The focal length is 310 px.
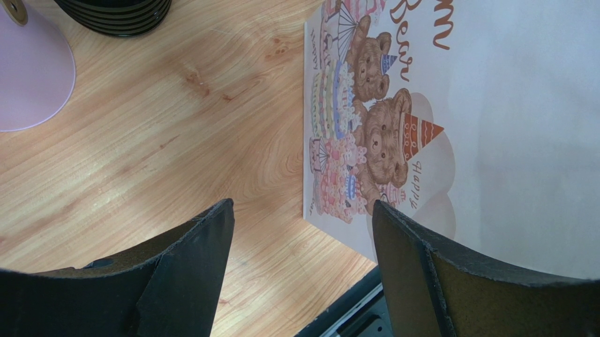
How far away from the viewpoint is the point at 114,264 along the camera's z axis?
70 millimetres

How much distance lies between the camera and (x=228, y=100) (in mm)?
300

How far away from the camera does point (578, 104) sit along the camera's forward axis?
9.7 centimetres

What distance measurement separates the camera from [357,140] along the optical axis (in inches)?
8.72

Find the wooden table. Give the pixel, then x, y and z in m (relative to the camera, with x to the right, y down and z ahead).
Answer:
(176, 141), at (-0.121, -0.029, 0.287)

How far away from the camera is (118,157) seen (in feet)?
0.894

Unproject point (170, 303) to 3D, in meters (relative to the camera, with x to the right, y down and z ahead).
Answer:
(-0.035, 0.035, 0.079)

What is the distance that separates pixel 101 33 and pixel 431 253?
0.955 feet

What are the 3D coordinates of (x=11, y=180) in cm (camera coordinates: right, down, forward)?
(-24.2, 0.7, 24.8)

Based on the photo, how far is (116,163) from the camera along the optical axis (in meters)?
0.272

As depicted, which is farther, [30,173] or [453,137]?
[30,173]

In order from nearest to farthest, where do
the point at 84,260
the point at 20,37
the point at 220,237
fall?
1. the point at 220,237
2. the point at 20,37
3. the point at 84,260

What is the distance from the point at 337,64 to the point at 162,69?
0.161 meters

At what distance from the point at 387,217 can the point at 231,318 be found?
0.264m

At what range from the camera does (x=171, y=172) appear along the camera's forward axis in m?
0.288

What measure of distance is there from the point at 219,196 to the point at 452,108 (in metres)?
0.231

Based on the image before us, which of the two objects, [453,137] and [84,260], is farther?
[84,260]

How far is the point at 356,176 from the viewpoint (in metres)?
0.223
